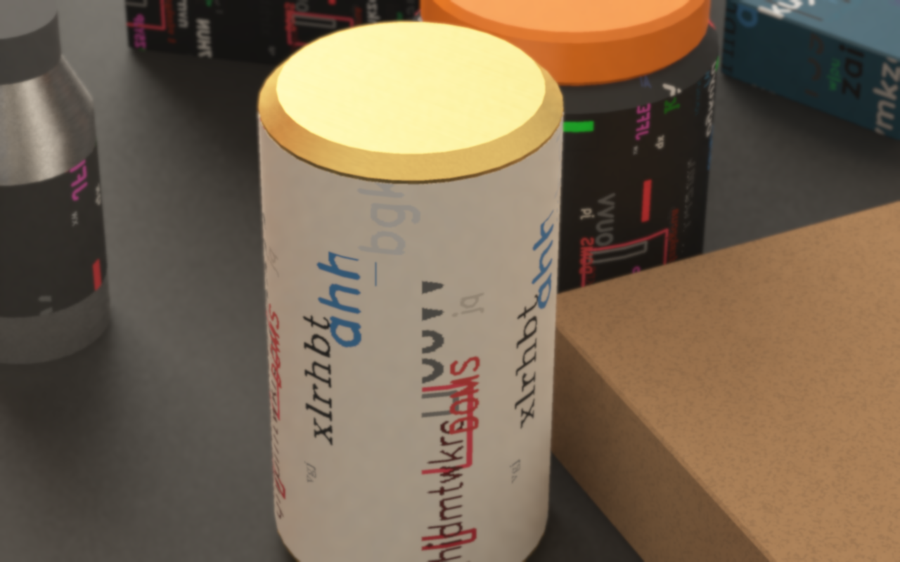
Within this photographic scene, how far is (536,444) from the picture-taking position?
22.08 inches

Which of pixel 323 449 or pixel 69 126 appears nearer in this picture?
pixel 323 449

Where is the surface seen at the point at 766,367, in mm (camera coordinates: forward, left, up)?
(581, -75, -21)

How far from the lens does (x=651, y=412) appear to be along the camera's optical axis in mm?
565

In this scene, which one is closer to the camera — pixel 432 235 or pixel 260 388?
pixel 432 235

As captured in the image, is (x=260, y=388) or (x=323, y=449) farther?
(x=260, y=388)

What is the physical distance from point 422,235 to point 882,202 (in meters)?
0.249

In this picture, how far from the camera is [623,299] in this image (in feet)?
1.982

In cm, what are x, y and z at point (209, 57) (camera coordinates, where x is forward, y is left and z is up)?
(78.9, 7.8, 7.3)

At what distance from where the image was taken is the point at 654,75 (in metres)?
0.608

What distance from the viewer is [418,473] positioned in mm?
543

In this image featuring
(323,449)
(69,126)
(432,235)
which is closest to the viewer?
(432,235)

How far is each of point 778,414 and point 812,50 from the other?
0.715ft

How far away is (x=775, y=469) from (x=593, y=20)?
12.4cm

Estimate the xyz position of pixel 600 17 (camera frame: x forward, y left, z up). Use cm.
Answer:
(60.1, -3.7, 6.5)

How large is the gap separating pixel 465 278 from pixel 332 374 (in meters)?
0.040

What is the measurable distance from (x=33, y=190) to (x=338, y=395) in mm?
126

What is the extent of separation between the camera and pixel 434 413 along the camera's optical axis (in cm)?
53.5

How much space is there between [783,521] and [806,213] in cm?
19.7

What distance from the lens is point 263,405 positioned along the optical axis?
24.93 inches

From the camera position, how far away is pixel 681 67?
0.614 meters

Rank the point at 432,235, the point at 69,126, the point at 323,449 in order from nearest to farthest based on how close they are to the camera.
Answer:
the point at 432,235 < the point at 323,449 < the point at 69,126

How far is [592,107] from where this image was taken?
1.974 feet
